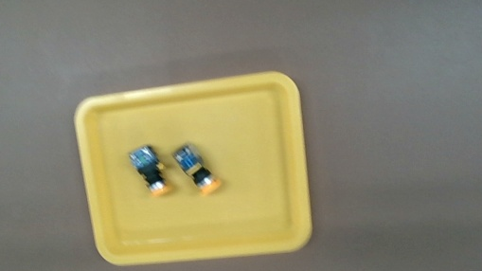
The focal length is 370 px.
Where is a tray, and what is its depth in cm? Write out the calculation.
Location: (241, 120)
Edge pixels: (85, 182), (305, 158)
Apparent size = √((305 - 85)² + (182 - 158)²) = 221 px
Physical size ≈ 33.3 cm
Distance from the camera = focal length · physical size / apparent size = 370 · 33.3 / 221 = 55.8 cm
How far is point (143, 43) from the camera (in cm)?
55.5
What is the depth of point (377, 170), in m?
0.543
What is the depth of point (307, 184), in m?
0.557
